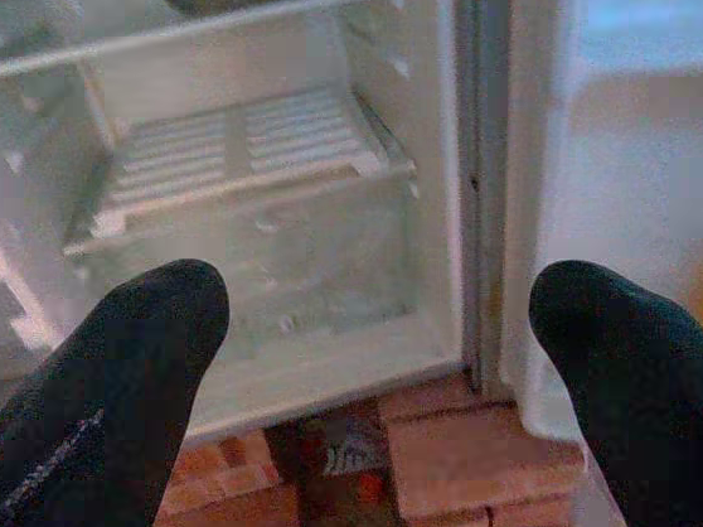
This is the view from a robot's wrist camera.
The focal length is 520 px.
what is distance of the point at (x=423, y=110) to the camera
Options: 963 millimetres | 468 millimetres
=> 468 millimetres
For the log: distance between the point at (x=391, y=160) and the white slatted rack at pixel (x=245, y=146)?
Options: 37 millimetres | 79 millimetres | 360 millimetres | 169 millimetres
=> 169 millimetres
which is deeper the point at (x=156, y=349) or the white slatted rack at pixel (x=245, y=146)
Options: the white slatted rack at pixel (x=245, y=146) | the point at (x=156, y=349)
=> the white slatted rack at pixel (x=245, y=146)
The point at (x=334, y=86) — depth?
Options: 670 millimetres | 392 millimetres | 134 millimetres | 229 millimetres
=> 670 millimetres
